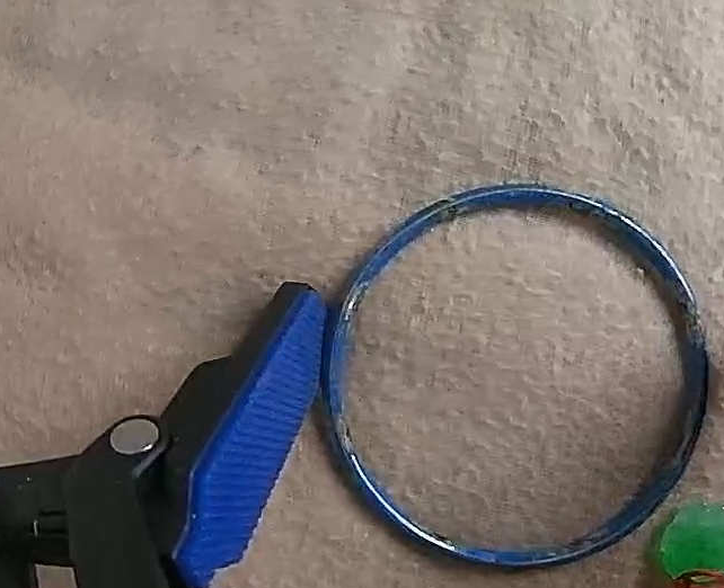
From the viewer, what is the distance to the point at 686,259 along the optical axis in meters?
0.119

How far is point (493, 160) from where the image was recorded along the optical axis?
12.2 cm

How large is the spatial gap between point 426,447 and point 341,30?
7.8 cm

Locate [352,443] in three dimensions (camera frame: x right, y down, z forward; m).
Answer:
(-0.003, 0.027, 0.122)

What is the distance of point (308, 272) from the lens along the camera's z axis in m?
0.124

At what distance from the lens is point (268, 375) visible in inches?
3.97

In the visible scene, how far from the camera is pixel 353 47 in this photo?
0.125m

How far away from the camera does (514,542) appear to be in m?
0.120

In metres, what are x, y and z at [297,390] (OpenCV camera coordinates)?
(-0.011, 0.015, 0.110)

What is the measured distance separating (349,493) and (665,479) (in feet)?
0.188

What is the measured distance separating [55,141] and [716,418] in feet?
0.449

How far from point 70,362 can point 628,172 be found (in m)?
0.112

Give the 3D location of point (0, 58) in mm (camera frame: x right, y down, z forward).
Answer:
(-80, -43, 128)

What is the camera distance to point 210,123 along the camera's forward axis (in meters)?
0.125

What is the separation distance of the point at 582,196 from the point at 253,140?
6.1 centimetres

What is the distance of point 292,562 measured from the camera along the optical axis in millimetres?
122

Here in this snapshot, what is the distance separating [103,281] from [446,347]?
6.4 centimetres

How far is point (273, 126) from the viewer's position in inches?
4.91
